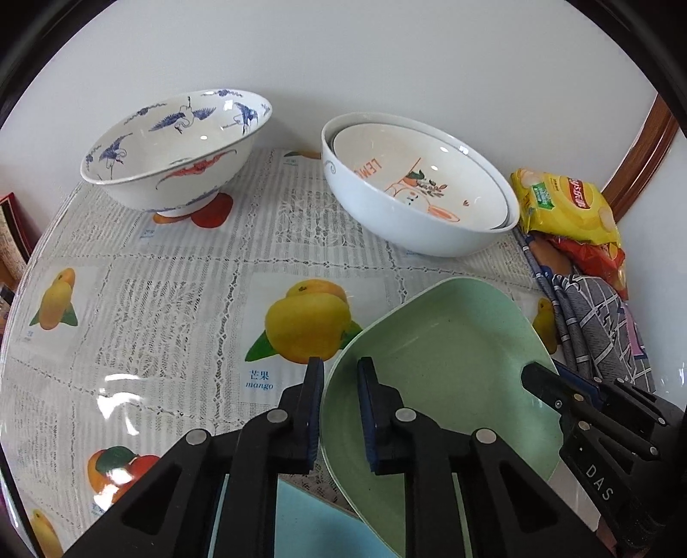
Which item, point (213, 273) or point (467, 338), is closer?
point (467, 338)

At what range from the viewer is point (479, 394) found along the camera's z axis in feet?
0.47

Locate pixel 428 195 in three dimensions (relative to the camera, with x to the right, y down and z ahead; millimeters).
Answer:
(97, -113, 260)

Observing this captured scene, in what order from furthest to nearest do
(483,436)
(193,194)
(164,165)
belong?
(164,165) → (193,194) → (483,436)

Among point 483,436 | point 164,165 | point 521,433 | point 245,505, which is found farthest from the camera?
point 164,165

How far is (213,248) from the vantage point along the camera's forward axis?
0.638 feet

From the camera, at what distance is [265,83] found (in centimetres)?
21.7

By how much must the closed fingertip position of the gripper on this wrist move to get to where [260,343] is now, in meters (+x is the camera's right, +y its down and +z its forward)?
(-0.050, -0.007, 0.030)

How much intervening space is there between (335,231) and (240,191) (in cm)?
10.8

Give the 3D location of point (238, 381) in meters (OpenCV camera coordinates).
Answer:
(-0.062, 0.051, 0.149)

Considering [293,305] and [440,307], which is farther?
[293,305]

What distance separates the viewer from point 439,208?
0.824 feet

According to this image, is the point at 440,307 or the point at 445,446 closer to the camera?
the point at 445,446

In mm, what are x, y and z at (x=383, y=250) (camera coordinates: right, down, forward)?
(38, -42, 225)

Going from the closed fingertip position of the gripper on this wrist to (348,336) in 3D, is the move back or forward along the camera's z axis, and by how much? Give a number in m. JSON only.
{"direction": "forward", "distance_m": 0.045}

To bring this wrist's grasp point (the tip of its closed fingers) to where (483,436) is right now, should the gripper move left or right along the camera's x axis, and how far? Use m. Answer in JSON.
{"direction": "right", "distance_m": 0.044}

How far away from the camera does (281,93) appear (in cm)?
23.2

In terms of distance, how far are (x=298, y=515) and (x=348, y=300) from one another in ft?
0.47

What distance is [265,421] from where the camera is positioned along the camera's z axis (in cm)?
7.4

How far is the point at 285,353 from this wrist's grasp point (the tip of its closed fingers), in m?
0.04

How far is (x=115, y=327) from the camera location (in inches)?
5.66

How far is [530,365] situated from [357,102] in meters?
0.32

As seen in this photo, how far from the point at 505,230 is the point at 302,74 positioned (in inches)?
10.50

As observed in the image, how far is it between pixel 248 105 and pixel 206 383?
251 mm

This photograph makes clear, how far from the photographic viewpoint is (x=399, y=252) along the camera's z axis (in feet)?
0.75

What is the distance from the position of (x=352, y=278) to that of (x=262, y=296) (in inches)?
2.68

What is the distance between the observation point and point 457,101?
243 millimetres
